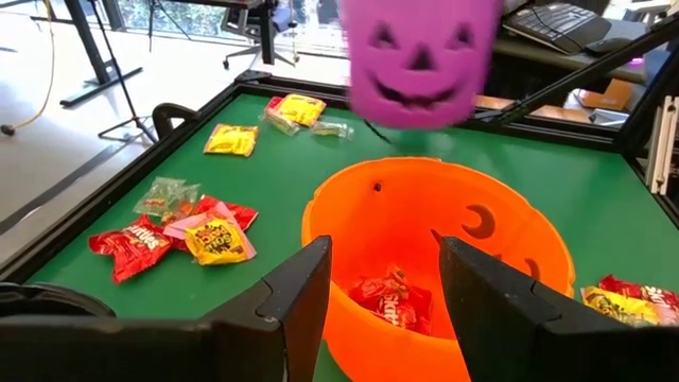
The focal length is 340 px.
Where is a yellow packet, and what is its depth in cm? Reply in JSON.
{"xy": [231, 139], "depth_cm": 54.1}
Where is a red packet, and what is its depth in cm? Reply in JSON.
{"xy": [138, 244], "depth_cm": 35.9}
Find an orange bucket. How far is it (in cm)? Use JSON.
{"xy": [393, 197], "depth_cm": 31.6}
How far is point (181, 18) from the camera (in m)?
3.320
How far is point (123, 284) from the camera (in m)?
0.340
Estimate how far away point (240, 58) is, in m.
3.212
